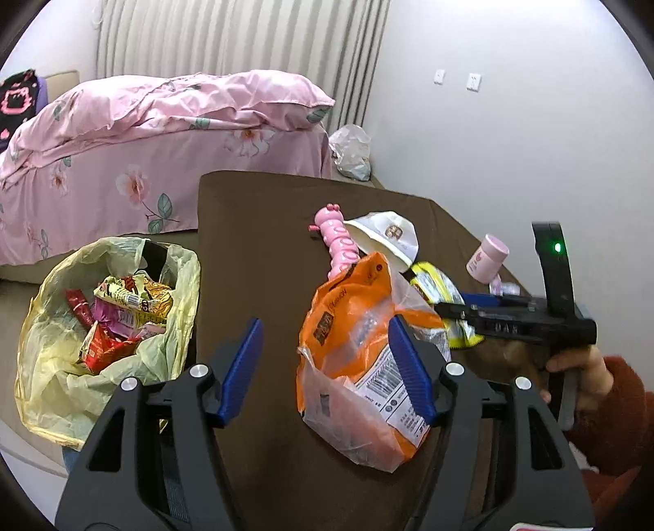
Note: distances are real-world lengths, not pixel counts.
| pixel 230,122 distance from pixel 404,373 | 55.1 centimetres |
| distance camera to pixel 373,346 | 16.4 centimetres |
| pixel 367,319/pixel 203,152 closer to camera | Pixel 367,319 |
